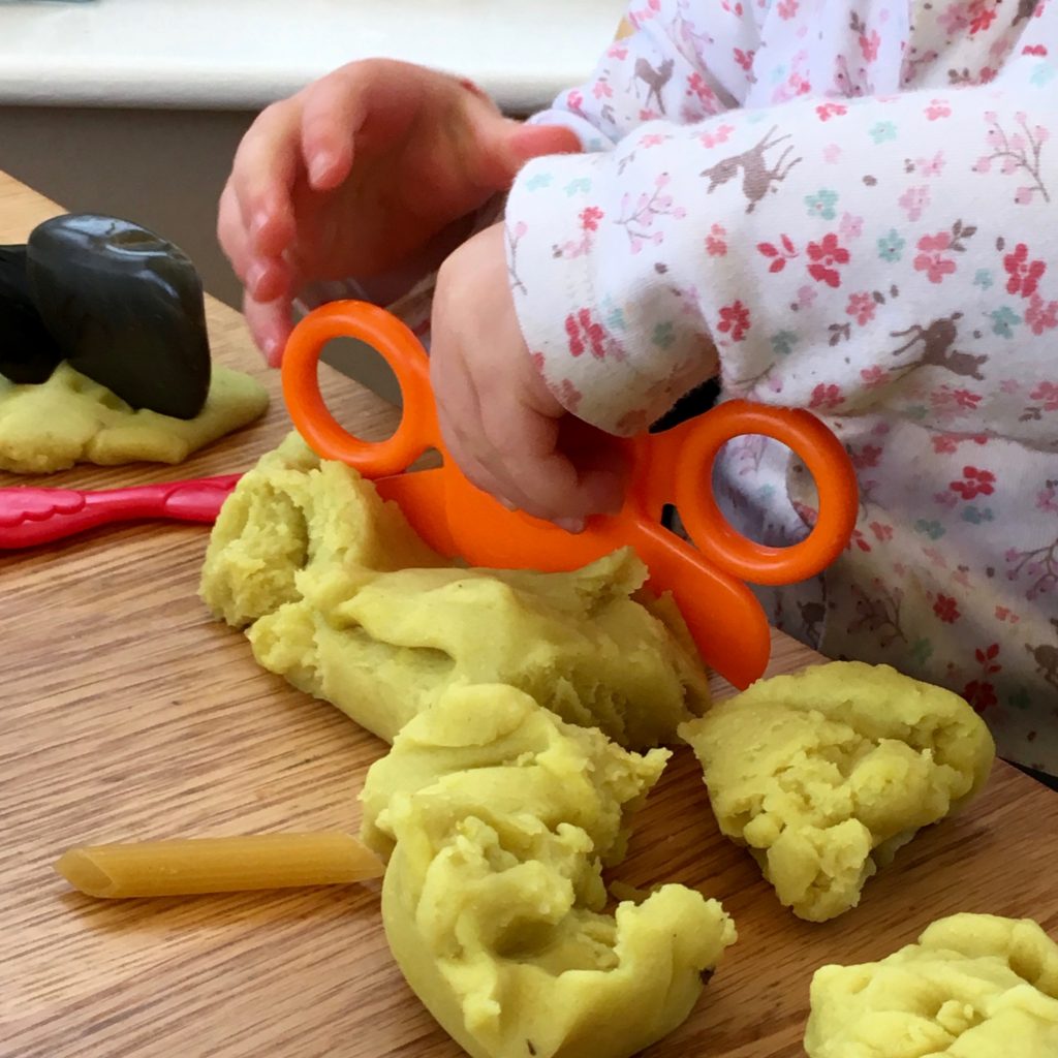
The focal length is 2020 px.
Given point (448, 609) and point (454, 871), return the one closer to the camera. Point (454, 871).
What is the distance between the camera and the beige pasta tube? 321mm.
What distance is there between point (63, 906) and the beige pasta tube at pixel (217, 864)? 25mm.
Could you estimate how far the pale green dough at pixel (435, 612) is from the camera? 344mm.
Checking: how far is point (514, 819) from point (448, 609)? 50mm.
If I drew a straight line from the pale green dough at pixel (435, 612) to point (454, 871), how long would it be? 63mm.
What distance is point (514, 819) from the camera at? 306mm.
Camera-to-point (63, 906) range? 318mm.
